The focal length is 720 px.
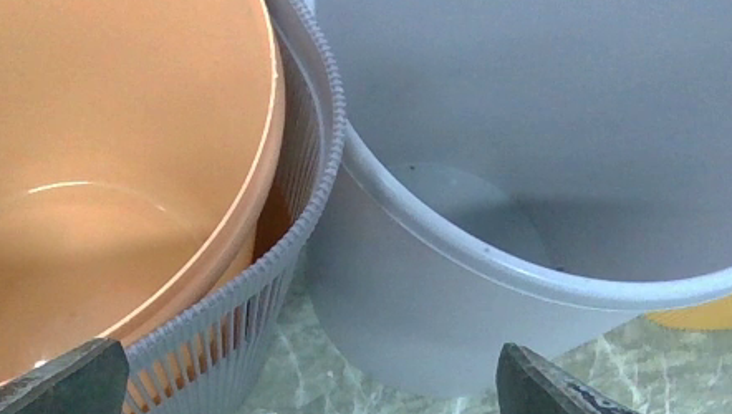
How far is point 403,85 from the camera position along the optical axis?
1.596ft

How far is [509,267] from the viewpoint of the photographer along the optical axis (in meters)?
0.254

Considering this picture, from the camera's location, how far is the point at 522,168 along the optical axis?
55.8 centimetres

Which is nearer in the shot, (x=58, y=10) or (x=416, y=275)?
(x=416, y=275)

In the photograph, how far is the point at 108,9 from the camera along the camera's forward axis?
1.152 feet

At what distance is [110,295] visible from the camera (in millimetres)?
458

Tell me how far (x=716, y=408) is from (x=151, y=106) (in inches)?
17.99

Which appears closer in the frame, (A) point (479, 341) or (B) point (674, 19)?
(A) point (479, 341)

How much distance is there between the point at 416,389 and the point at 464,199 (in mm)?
169

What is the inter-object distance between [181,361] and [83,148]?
0.829ft

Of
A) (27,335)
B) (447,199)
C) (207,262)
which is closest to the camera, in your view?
(207,262)

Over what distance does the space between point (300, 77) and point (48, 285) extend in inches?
11.00

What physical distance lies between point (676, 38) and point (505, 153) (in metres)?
0.177

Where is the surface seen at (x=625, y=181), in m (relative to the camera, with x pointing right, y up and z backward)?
(0.162, 0.015, -0.457)

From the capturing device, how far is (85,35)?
1.217ft

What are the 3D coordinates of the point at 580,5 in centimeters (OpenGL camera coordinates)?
(12.3, 11.5, -42.8)

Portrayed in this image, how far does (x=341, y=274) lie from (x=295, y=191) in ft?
0.428

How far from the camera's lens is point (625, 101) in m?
0.443

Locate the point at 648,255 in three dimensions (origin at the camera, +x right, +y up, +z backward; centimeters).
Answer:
(16.3, -2.9, -41.8)

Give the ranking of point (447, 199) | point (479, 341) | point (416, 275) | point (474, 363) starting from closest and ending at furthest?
point (416, 275), point (479, 341), point (474, 363), point (447, 199)

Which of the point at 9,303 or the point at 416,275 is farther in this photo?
the point at 9,303

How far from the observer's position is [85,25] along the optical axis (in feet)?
1.194

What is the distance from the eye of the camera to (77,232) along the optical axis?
0.469 meters
